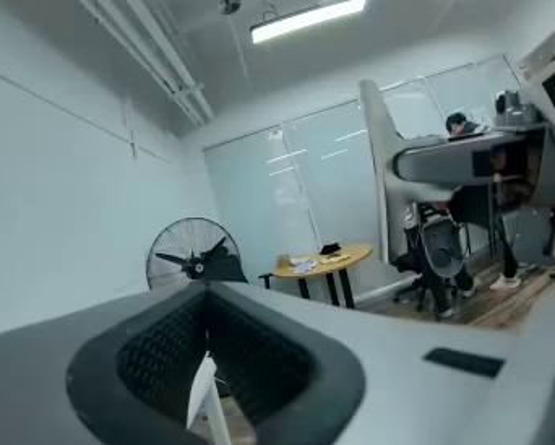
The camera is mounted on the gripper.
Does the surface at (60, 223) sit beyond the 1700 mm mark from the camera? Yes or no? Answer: No.
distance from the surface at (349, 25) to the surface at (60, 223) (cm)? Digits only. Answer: 417
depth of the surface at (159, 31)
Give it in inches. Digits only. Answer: 48
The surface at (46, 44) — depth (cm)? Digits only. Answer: 74
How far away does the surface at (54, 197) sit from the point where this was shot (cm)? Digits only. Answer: 84
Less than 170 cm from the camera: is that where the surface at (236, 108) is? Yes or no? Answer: No.
